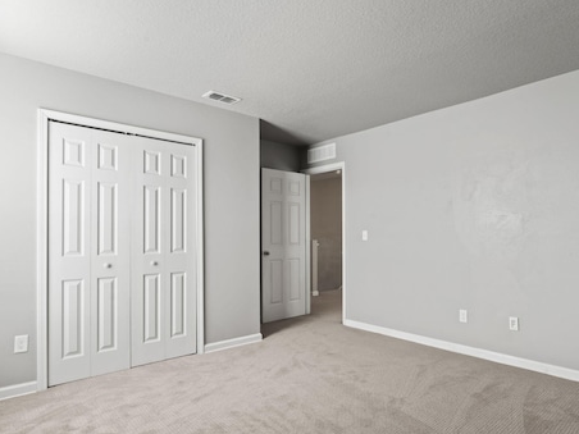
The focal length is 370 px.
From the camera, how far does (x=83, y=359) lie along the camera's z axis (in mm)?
3121

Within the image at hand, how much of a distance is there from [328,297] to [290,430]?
16.9 ft

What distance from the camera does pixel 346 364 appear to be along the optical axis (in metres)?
3.32

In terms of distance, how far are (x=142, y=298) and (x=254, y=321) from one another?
1274 mm

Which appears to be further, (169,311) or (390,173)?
(390,173)

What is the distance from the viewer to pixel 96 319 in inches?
127

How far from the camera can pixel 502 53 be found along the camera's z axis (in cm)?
273

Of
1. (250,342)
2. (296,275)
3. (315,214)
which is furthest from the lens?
(315,214)

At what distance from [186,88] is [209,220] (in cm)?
128

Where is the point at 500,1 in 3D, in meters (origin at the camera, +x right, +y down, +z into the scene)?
(1.22, -1.24, 2.16)

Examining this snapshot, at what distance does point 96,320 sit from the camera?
322 centimetres

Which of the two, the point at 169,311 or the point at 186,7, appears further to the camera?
the point at 169,311

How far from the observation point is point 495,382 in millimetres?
2827

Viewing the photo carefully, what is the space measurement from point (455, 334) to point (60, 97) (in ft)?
13.7

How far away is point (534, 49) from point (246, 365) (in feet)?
11.3

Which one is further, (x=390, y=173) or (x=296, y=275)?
(x=296, y=275)

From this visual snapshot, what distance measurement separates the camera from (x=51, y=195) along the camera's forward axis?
10.1 ft

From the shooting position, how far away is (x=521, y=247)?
10.7 ft

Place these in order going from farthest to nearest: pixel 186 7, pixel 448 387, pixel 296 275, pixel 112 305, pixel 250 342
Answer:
1. pixel 296 275
2. pixel 250 342
3. pixel 112 305
4. pixel 448 387
5. pixel 186 7

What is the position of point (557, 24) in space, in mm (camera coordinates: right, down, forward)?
(1721, -1223, 2354)

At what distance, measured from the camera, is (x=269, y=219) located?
523 centimetres

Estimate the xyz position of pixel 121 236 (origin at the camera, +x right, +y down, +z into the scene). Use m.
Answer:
(-1.47, 0.18, 3.38)

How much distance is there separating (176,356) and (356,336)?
6.62 ft
